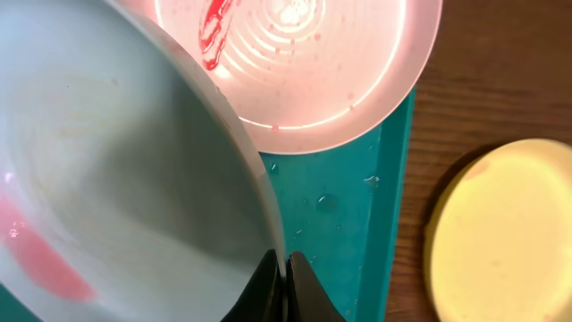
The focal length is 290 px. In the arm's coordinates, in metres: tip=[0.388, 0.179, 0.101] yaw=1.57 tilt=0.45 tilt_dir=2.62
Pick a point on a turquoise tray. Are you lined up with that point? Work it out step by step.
Turquoise tray: at (338, 184)
Spot straight below the gripper: (248, 205)
Gap right in the picture ≈ 0.064 m
Gap up in the picture ≈ 0.013 m
Picture right, in the arm's axes = (cos(yaw), sin(yaw)) = (cos(1.57), sin(1.57)) = (0.001, 1.000)
Picture up, in the arm's axes = (-sin(yaw), cos(yaw)) = (-1.000, 0.001)
Move = gap right × picture right + gap up × picture up = 0.064 × (0.001, 1.000) + 0.013 × (-1.000, 0.001) = (-0.013, 0.064) m
New position = tip + move = (0.388, 0.179) + (-0.013, 0.064) = (0.375, 0.243) m
Distance to move = √((-0.013)² + 0.064²) = 0.065 m
Lined up (within 0.02 m)? 0.065 ≥ 0.02, so no
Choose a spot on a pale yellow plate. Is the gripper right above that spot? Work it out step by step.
Pale yellow plate: at (499, 241)
Spot straight below the gripper: (248, 205)
Gap right in the picture ≈ 0.208 m
Gap up in the picture ≈ -0.038 m
Picture right, in the arm's axes = (cos(yaw), sin(yaw)) = (cos(1.57), sin(1.57)) = (0.001, 1.000)
Picture up, in the arm's axes = (-sin(yaw), cos(yaw)) = (-1.000, 0.001)
Move = gap right × picture right + gap up × picture up = 0.208 × (0.001, 1.000) + (-0.038) × (-1.000, 0.001) = (0.038, 0.208) m
New position = tip + move = (0.388, 0.179) + (0.038, 0.208) = (0.426, 0.387) m
Distance to move = √(0.038² + 0.208²) = 0.211 m
Lined up (within 0.02 m)? 0.211 ≥ 0.02, so no
